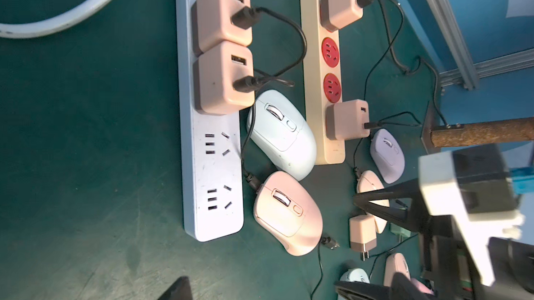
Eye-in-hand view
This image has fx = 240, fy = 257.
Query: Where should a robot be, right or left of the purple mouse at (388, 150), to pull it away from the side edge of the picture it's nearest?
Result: left
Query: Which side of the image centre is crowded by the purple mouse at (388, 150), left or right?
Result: right
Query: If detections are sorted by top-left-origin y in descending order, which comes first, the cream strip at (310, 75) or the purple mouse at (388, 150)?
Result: the purple mouse
